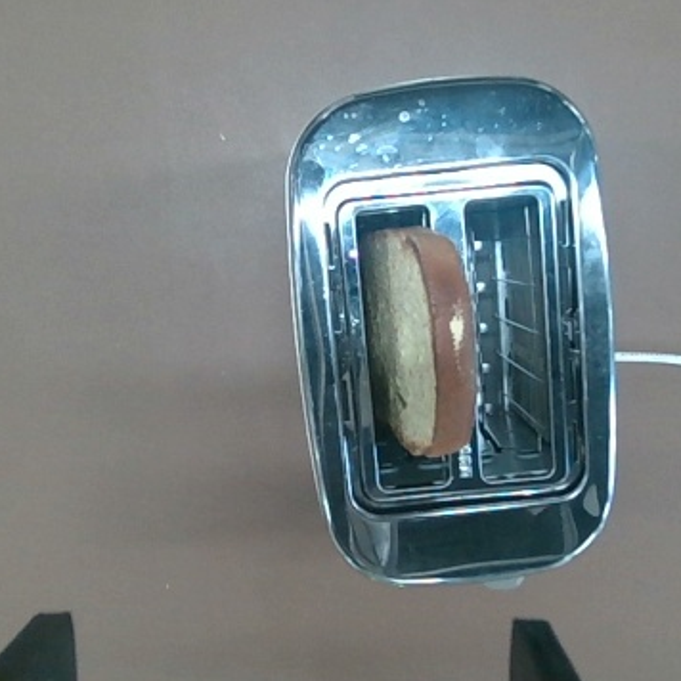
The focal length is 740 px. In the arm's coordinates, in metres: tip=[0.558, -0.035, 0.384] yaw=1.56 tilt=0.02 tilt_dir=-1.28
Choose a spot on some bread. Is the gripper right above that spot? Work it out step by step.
Bread: at (414, 285)
Where the gripper would land: (331, 435)
Error right in the image: about 0.039 m
Error up in the image: about 0.074 m
Image right, in the arm's axes = (cos(yaw), sin(yaw)) = (cos(1.56), sin(1.56)) = (0.011, 1.000)
Image up, in the arm's axes = (-sin(yaw), cos(yaw)) = (-1.000, 0.011)
Move = error right * image right + error up * image up = 0.039 * (0.011, 1.000) + 0.074 * (-1.000, 0.011) = (-0.074, 0.040) m
Target = tip + move = (0.558, -0.035) + (-0.074, 0.040) = (0.484, 0.005) m
Length of the move = sqrt((-0.074)^2 + 0.040^2) = 0.084 m
Lined up (within 0.02 m)? 0.084 >= 0.02, so no
